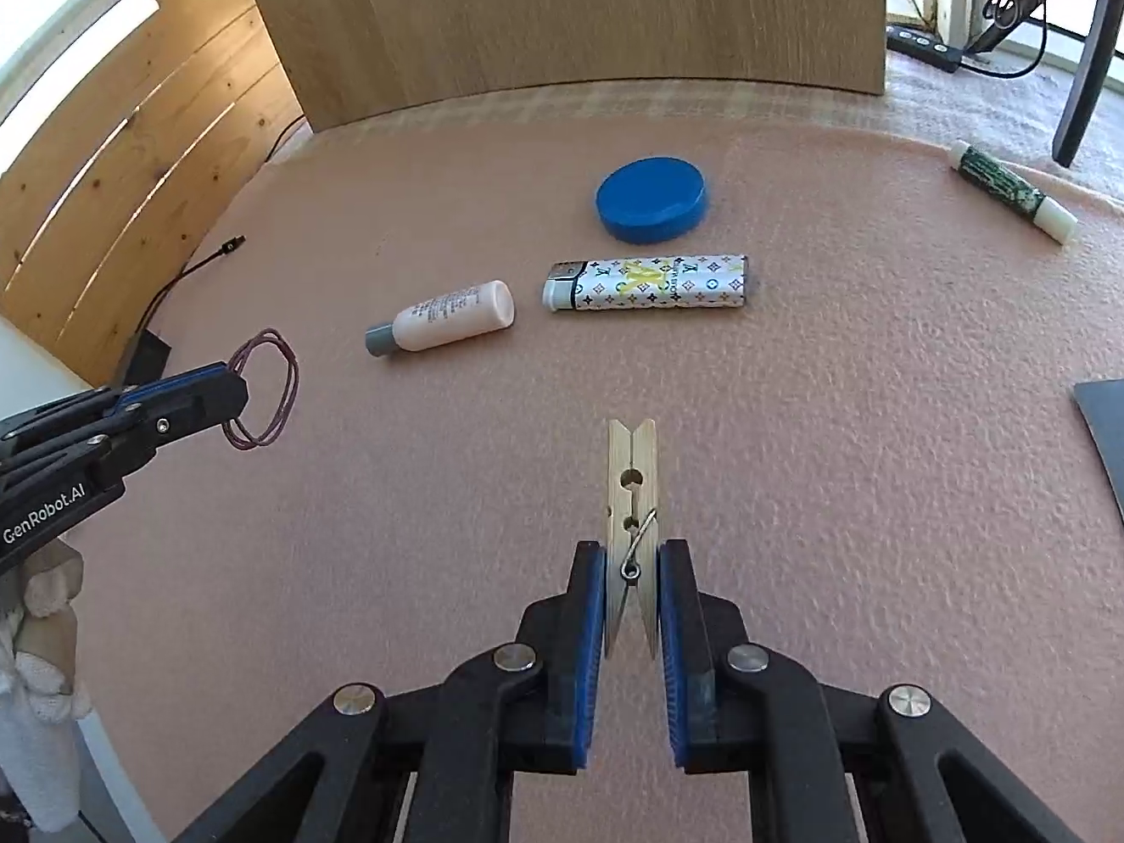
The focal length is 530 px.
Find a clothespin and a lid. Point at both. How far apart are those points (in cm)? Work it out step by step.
Clothespin: at (634, 527), depth: about 12.1 cm
Lid: at (649, 198), depth: about 21.7 cm
Offset across the image: about 12.3 cm
Depth offset = 21.7 - 12.1 = 9.6 cm
Total distance = sqrt(offset across the image^2 + depth offset^2) = sqrt(12.3^2 + 9.6^2) = 15.6 cm
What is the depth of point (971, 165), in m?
0.186
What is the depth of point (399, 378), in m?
0.223
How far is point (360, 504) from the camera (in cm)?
19.9
